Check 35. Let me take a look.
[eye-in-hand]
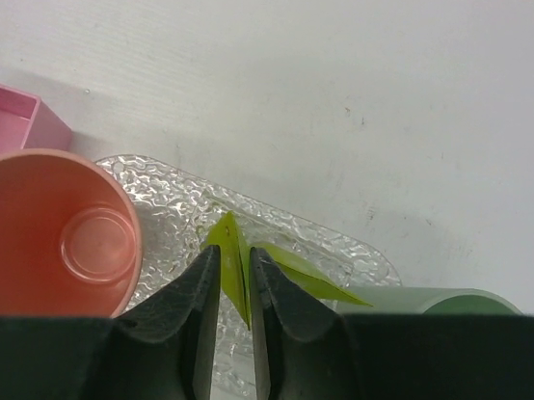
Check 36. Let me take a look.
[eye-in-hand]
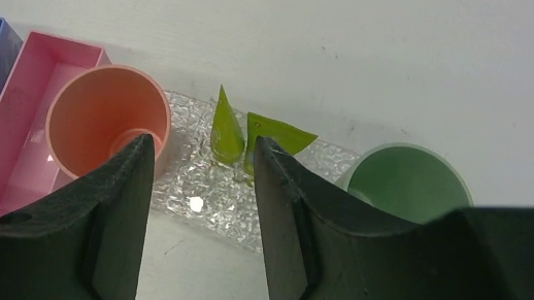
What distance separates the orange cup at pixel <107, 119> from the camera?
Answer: about 363 millimeters
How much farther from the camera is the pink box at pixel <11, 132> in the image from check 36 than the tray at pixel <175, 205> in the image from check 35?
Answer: 85 millimeters
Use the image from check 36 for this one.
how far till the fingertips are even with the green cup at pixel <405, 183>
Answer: about 71 millimeters
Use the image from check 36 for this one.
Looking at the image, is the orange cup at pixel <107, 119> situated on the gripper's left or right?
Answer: left
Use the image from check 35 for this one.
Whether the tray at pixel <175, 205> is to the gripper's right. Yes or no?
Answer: no
